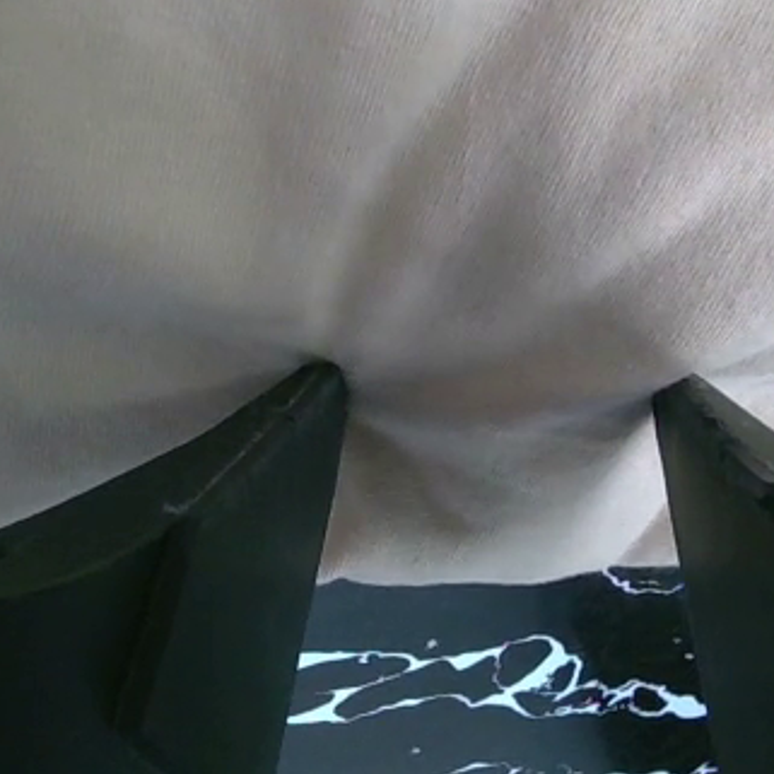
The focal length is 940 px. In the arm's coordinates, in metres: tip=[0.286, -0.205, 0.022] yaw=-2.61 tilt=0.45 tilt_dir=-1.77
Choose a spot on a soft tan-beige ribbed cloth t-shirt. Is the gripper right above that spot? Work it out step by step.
Soft tan-beige ribbed cloth t-shirt: pixel (526, 51)
Going straight down, the gripper lands at: (492, 393)
Error right in the image ≈ 0.002 m
Error up in the image ≈ 0.057 m
Image right, in the arm's axes = (cos(yaw), sin(yaw)) = (cos(-2.61), sin(-2.61)) = (-0.862, -0.507)
Image up, in the arm's axes = (-sin(yaw), cos(yaw)) = (0.507, -0.862)
Move = error right × image right + error up × image up = 0.002 × (-0.862, -0.507) + 0.057 × (0.507, -0.862) = (0.027, -0.050) m
Goal = tip + move = (0.286, -0.205) + (0.027, -0.050) = (0.313, -0.255) m
Distance to move = √(0.027² + (-0.050)²) = 0.057 m
Lined up (within 0.02 m)? 0.057 ≥ 0.02, so no
